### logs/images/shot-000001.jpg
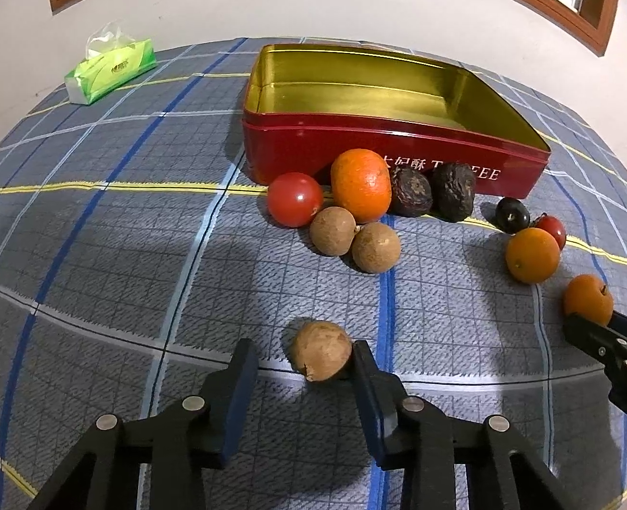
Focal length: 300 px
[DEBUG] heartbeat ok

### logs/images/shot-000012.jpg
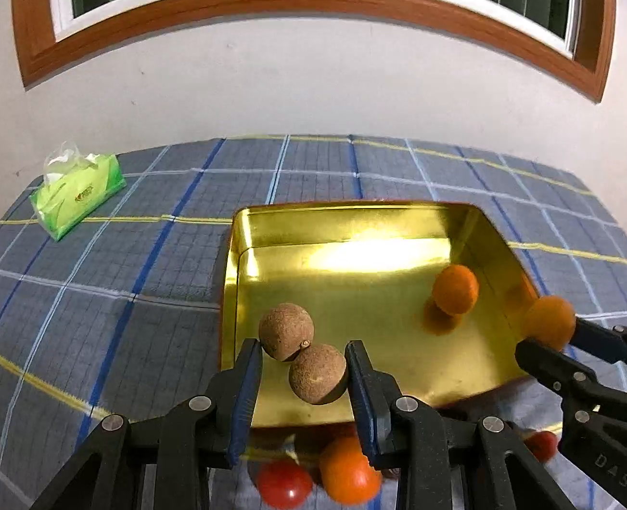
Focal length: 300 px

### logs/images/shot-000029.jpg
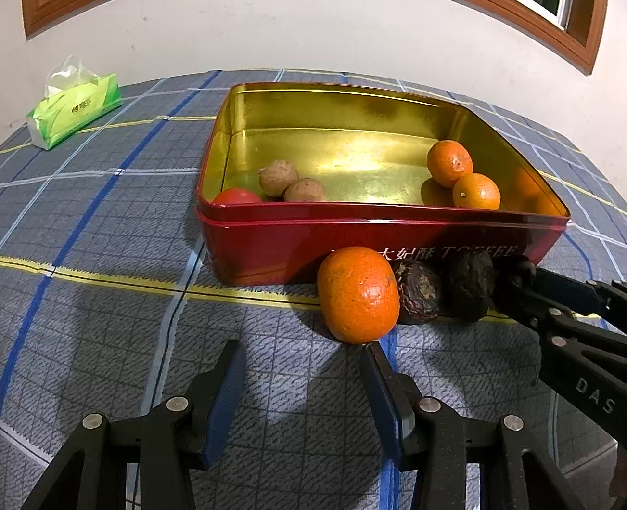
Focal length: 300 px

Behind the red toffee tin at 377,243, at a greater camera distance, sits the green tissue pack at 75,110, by 12.3 cm.
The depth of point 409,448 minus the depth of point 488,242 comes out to -8.5 cm.
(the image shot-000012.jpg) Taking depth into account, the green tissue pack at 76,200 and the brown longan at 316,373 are 37.8 cm apart.
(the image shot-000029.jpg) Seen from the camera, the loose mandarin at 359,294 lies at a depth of 10.9 cm.
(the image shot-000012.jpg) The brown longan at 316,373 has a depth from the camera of 9.9 cm.
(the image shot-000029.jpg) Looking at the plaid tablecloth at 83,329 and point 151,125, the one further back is point 151,125.
